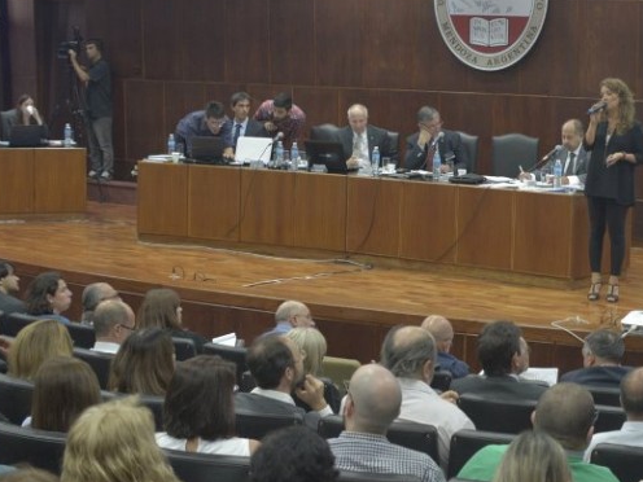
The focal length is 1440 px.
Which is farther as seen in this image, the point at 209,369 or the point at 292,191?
the point at 292,191

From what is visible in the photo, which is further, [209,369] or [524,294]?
[524,294]

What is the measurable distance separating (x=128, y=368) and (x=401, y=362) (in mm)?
953

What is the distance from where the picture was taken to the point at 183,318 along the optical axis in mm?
9457

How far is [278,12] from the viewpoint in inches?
551

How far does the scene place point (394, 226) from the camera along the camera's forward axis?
33.6 ft

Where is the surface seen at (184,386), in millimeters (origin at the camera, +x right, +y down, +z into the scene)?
(-390, 419, 4183)

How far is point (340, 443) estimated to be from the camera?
4.12 metres

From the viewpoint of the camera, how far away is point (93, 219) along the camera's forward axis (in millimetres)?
13115

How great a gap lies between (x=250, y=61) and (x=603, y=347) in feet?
28.4

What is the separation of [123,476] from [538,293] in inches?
245

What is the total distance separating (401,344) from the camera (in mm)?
5100

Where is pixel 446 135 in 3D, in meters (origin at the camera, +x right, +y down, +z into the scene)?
(0.95, -0.80, 10.87)

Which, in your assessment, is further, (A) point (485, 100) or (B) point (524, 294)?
(A) point (485, 100)

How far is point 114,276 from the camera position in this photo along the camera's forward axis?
9.86 meters

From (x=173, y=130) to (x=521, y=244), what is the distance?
6.19m

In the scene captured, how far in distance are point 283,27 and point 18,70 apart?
11.8 ft

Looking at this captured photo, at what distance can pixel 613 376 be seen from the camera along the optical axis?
5886 millimetres

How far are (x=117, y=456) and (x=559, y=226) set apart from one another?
6.35m

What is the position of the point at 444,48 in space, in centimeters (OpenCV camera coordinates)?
(109, -172, 1282)

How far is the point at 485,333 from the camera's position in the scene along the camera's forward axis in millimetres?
5616

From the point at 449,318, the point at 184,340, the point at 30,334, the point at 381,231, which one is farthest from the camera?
the point at 381,231

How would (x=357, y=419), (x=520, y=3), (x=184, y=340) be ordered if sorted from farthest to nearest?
(x=520, y=3), (x=184, y=340), (x=357, y=419)
